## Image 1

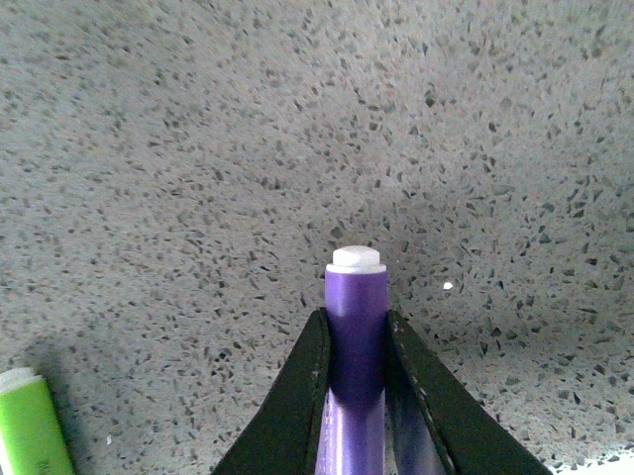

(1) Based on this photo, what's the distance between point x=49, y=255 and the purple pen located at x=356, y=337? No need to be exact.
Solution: around 11 centimeters
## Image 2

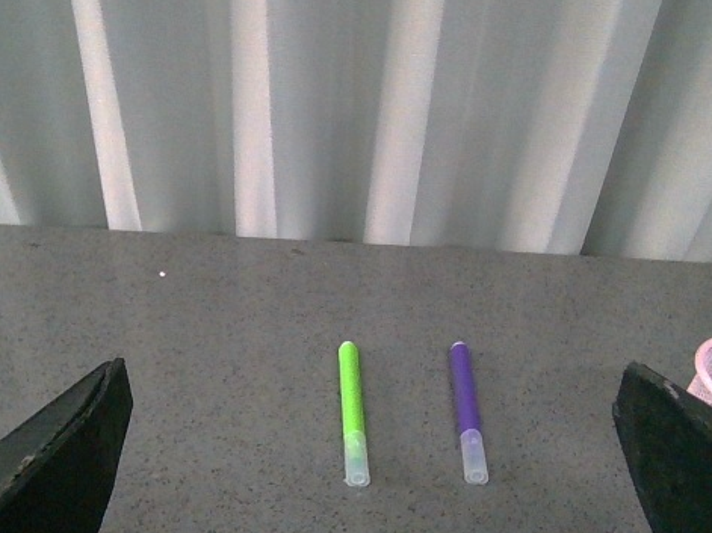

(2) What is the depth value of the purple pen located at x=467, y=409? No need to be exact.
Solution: around 46 centimeters
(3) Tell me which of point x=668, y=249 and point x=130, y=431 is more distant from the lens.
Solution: point x=668, y=249
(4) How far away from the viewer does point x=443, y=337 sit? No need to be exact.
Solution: around 55 centimeters
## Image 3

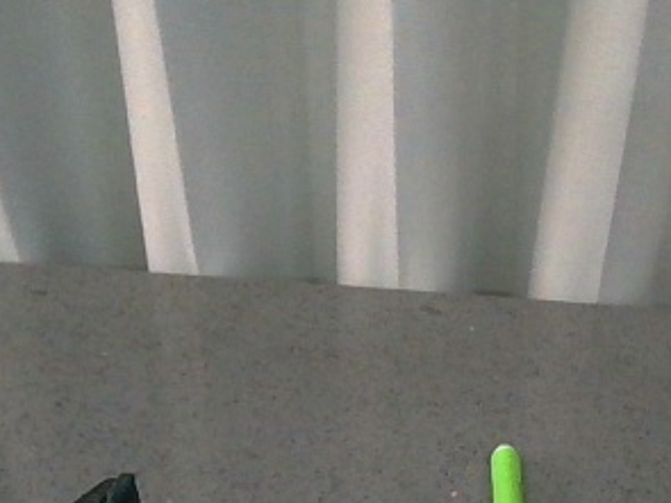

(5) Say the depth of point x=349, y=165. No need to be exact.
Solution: around 65 centimeters
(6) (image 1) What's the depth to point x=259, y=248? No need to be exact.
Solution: around 12 centimeters
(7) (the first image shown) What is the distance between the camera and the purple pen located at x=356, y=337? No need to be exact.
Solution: around 9 centimeters
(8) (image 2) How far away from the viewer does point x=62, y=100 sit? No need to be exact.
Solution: around 61 centimeters
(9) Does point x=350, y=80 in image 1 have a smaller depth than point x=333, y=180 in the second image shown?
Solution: yes
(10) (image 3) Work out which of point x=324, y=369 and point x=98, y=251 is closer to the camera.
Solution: point x=324, y=369
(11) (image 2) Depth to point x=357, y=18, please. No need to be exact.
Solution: around 58 centimeters
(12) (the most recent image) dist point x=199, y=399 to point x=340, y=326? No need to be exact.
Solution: around 12 centimeters
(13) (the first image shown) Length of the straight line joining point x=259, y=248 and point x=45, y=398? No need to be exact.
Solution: around 9 centimeters
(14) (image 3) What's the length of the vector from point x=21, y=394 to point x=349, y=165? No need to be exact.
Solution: around 26 centimeters
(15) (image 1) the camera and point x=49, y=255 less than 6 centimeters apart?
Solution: no
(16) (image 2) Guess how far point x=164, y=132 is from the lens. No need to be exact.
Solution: around 62 centimeters
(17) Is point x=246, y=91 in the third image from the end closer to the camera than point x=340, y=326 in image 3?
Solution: yes
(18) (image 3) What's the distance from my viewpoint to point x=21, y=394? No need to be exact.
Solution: around 57 centimeters
